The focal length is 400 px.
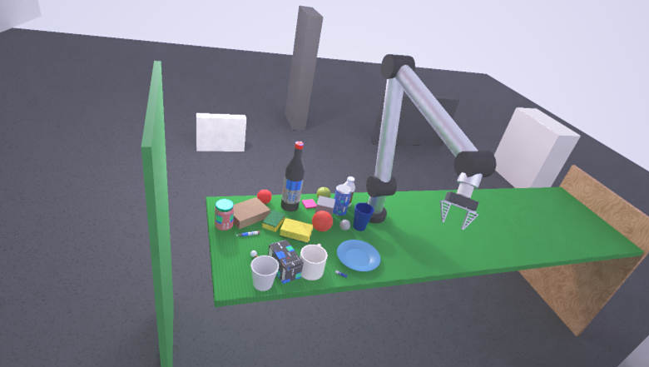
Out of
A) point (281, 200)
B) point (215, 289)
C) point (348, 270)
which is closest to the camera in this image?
point (215, 289)

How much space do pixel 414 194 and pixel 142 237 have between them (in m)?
1.526

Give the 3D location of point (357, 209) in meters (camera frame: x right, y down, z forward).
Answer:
(0.135, 0.106, 1.616)

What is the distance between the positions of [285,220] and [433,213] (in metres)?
0.713

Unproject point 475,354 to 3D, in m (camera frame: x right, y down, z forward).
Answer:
(0.763, 0.862, 1.983)

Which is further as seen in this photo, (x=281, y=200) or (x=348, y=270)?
(x=281, y=200)

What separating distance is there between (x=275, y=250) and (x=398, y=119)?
0.674 metres

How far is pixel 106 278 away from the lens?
199.2 cm

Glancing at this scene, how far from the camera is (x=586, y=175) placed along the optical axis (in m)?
2.125

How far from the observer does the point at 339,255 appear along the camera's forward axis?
1.455 metres

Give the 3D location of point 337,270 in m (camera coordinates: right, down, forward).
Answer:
(0.046, 0.307, 1.392)

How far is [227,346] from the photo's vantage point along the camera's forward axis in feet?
5.886

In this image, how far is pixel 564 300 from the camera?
2.261 metres

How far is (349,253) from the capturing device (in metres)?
1.487

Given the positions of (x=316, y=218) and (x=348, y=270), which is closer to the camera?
(x=348, y=270)

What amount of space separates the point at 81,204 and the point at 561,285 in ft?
9.434

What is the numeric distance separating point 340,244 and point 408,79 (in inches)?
25.68

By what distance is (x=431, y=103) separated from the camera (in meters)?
1.343

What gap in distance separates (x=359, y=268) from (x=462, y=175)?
486mm

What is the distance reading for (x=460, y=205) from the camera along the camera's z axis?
1.236 m

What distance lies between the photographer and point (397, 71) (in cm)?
142.7

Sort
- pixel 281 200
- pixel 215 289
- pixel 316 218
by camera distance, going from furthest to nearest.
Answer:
1. pixel 281 200
2. pixel 316 218
3. pixel 215 289

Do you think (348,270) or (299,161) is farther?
(299,161)
